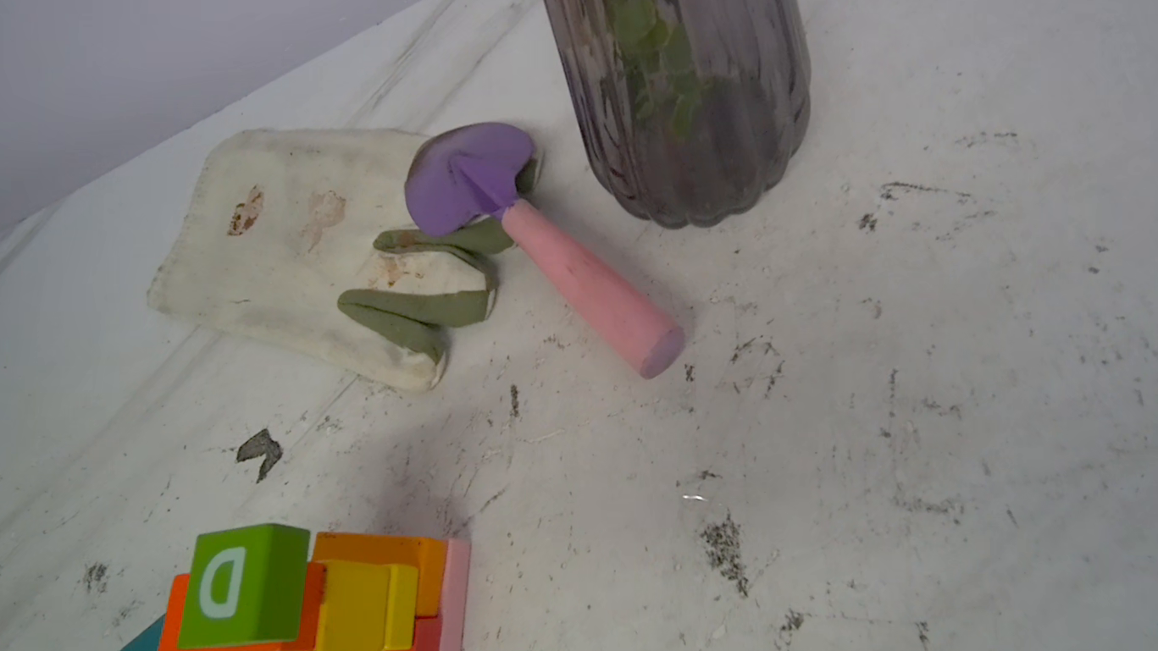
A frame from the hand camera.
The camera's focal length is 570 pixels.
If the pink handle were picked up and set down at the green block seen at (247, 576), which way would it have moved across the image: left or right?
Left
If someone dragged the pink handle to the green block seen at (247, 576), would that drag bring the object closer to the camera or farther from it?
Closer
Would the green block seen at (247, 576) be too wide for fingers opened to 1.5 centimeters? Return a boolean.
True
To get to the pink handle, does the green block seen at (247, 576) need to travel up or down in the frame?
Up
